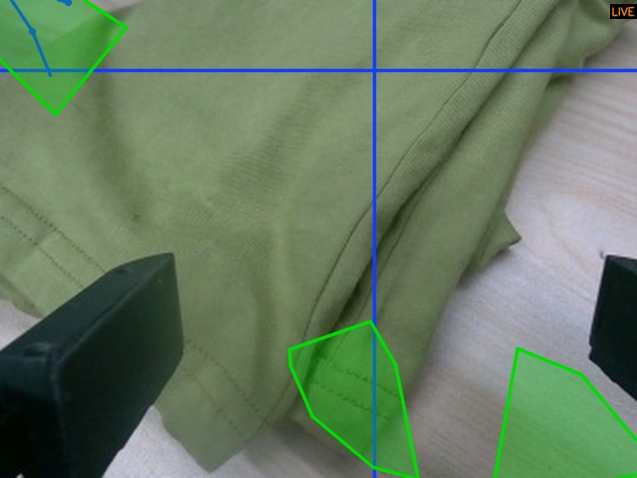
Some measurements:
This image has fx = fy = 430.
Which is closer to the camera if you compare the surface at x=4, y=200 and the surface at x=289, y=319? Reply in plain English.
The surface at x=289, y=319 is nearer.

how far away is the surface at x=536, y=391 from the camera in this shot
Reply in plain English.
Somewhere near 12.1 cm.

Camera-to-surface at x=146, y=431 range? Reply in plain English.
13.3 cm from the camera.

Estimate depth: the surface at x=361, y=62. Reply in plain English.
That's 14.5 cm.

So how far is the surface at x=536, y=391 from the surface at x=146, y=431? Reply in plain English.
Somewhere around 11.6 cm.

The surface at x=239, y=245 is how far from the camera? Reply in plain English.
I'd say 13.5 cm.

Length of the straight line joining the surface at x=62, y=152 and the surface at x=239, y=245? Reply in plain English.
Estimated: 6.9 cm.

